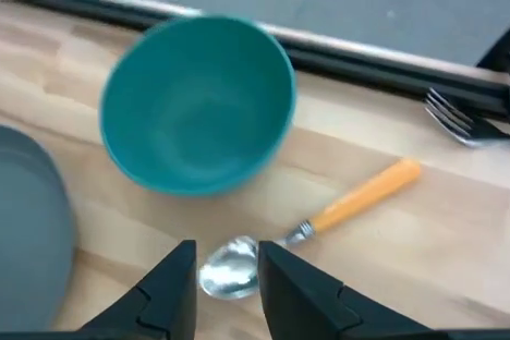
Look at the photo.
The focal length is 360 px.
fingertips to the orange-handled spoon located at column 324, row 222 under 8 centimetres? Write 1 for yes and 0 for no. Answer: 0
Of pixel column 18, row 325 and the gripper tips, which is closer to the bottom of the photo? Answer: pixel column 18, row 325
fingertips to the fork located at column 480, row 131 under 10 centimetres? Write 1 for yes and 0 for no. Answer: 0
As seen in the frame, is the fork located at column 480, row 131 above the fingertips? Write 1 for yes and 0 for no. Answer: 1
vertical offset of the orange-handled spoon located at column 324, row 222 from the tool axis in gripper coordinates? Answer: down: 6.1 centimetres
